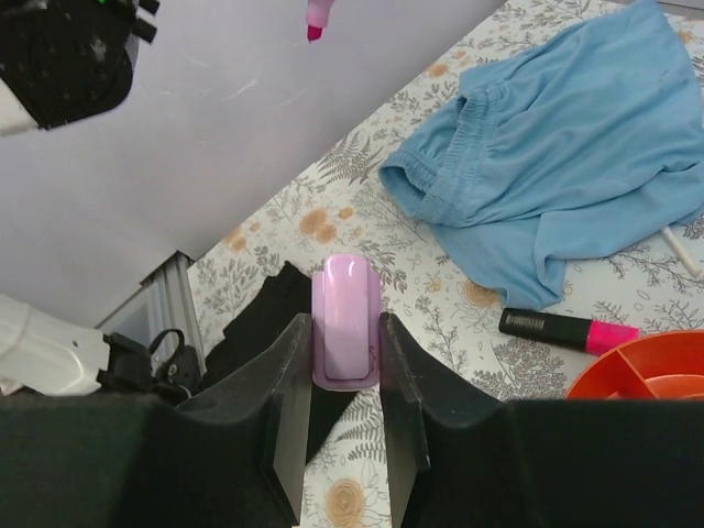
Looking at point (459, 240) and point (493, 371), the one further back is point (459, 240).
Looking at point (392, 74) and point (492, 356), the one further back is point (392, 74).
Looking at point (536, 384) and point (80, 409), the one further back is point (536, 384).
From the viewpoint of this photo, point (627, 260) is 0.369 meters away.
